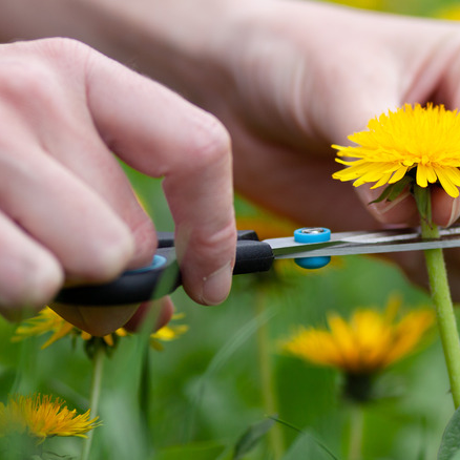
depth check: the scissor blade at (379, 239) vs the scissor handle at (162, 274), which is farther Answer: scissor blade
